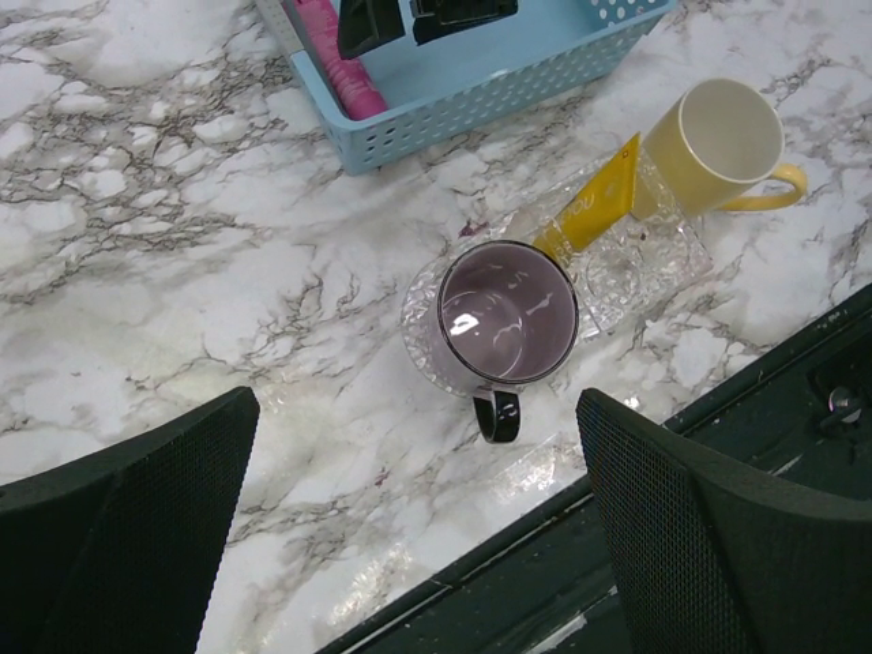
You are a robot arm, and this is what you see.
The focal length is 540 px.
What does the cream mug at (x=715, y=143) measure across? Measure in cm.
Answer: I'd say 8.6 cm.
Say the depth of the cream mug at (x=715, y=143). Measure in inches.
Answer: 16.2 in from the camera.
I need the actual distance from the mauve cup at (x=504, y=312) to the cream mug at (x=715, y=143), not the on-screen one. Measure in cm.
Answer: About 21.2 cm apart.
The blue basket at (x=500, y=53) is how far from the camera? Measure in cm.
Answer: I'd say 46.4 cm.
